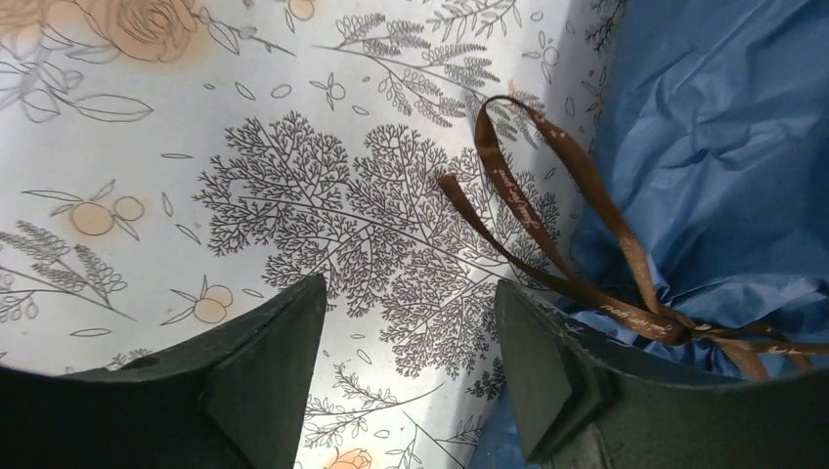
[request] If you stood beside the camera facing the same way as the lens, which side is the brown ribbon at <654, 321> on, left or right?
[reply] Right.
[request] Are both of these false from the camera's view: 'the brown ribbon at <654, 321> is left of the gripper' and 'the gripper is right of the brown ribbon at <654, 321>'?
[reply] Yes.
